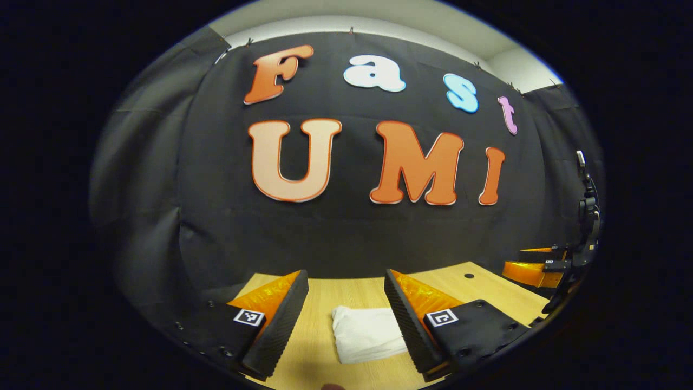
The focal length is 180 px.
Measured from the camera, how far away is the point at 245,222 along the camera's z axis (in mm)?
528

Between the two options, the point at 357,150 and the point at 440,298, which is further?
the point at 357,150

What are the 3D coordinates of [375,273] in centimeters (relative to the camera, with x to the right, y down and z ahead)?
(11.5, 33.5, 60.6)

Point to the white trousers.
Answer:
(365, 333)

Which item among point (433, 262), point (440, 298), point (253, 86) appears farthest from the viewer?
point (433, 262)

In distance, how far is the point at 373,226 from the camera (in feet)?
1.87

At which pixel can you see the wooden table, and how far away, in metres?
(335, 295), 0.447 metres

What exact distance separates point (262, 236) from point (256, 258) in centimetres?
11.4

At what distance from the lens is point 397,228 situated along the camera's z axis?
58.4cm

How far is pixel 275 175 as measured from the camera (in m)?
0.50

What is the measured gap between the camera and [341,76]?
1.513 ft

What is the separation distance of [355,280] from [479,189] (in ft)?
2.22

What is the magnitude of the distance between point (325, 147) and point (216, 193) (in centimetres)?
44.1

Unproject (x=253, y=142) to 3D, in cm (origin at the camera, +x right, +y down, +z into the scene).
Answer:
(-30.0, -20.3, 48.1)

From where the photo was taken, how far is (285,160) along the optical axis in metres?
0.50

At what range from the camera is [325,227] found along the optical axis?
0.55 m

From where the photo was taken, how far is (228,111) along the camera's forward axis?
0.46 meters

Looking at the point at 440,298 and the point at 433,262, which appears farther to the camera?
the point at 433,262

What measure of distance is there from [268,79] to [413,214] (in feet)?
2.52
